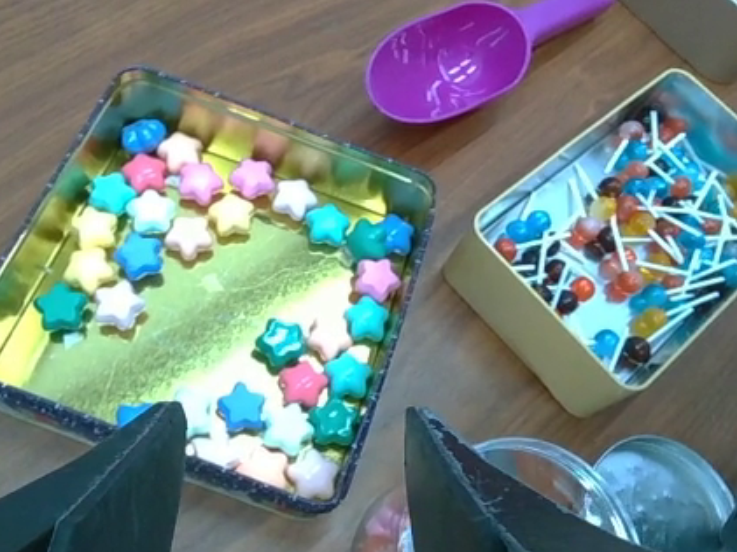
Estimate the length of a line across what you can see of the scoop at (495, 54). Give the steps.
Physical size ≈ 5.7 cm
Endpoints: (475, 0), (509, 90)
Size in the image = √((509 - 475)² + (90 - 0)²) = 96 px
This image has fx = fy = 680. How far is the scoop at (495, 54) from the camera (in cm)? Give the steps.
Distance = focal length × physical size / size in the image = 680 × 5.7 / 96 = 40.4 cm
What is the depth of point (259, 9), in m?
0.434
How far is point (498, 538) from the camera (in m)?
0.078
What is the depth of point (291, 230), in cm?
36.7
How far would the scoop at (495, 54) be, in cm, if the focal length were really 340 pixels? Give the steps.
Distance = focal length × physical size / size in the image = 340 × 5.7 / 96 = 20.2 cm
